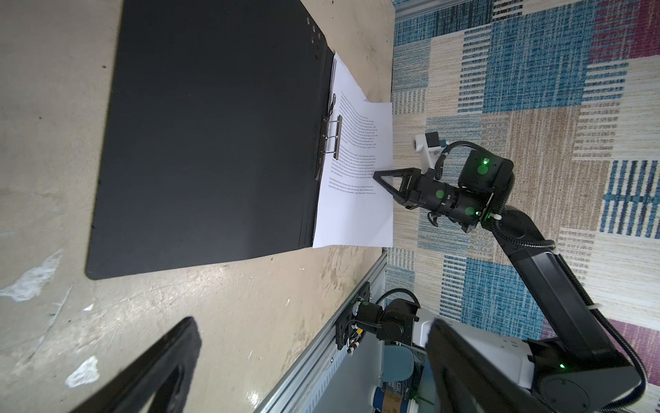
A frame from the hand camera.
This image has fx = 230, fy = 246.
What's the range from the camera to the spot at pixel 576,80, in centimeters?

Depth: 55.4 cm.

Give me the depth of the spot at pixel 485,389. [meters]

Estimated at 0.062 m.

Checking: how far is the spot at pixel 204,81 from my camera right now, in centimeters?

20.5 cm.

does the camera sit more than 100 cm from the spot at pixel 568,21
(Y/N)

N

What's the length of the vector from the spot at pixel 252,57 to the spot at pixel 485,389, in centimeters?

Looks like 28.9 cm.

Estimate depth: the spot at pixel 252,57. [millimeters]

Somewhere near 247 mm.

